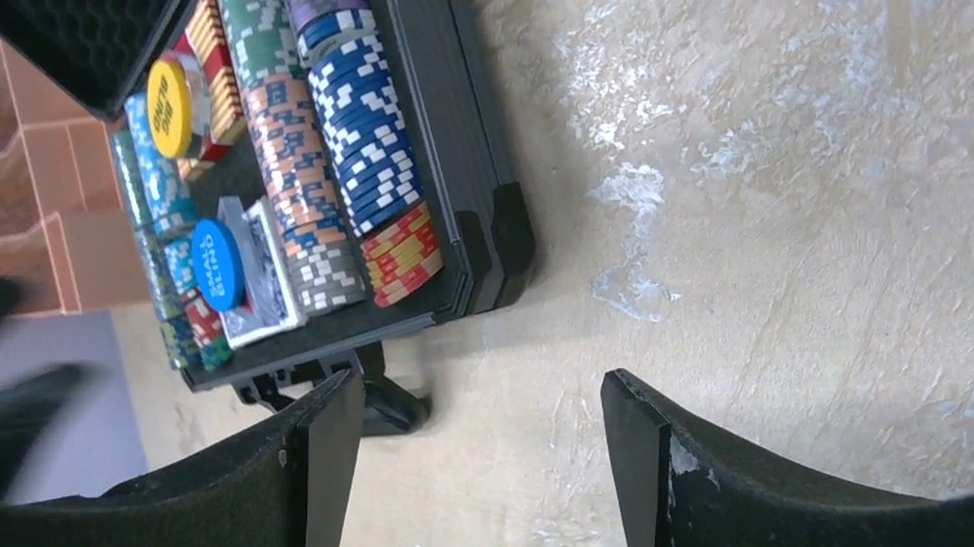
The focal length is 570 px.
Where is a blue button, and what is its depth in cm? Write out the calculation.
Location: (215, 258)
Edge pixels: (208, 220), (227, 310)
Span in pixels = √((227 - 208)² + (310 - 220)²) = 92 px
Physical span ≈ 4.7 cm
Distance from the camera = focal length × physical span / span in pixels = 570 × 4.7 / 92 = 29.1 cm
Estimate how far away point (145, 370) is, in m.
0.67
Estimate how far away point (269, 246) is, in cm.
28.6
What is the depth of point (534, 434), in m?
0.27
